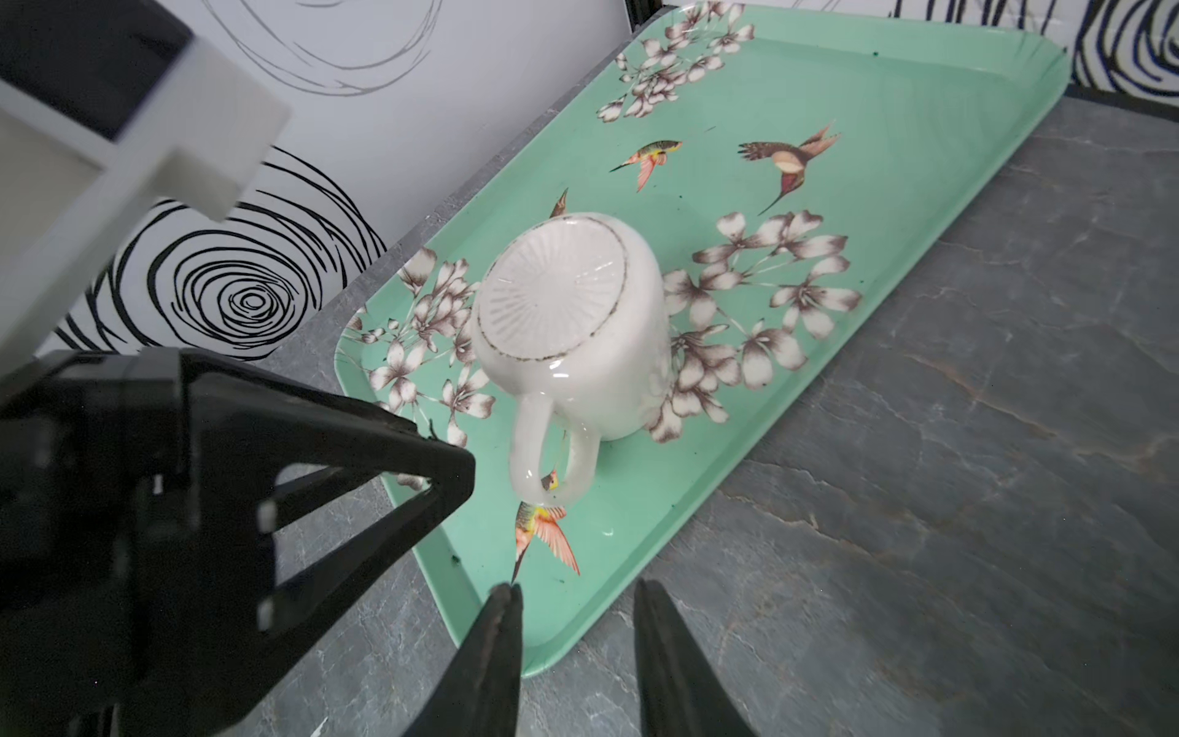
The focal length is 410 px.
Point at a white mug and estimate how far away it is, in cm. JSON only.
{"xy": [571, 344], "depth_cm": 17.2}
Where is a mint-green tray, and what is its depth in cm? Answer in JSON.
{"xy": [935, 96], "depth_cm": 25.8}
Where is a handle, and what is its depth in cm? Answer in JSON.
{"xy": [534, 413], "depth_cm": 17.8}
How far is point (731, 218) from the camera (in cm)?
27.3
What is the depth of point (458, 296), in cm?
34.2
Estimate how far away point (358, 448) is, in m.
0.107
